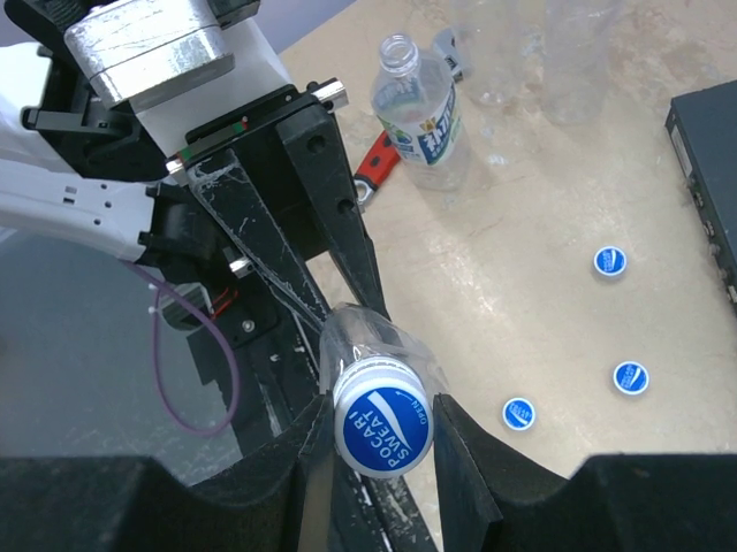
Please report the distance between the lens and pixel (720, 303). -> About 17 inches
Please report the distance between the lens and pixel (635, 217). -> About 19 inches
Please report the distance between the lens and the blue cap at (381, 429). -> About 5 inches
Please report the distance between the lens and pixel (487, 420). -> About 19 inches
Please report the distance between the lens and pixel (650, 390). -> About 17 inches
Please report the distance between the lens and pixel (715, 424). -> About 16 inches
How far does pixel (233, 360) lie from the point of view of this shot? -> About 22 inches
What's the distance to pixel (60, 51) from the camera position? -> About 10 inches
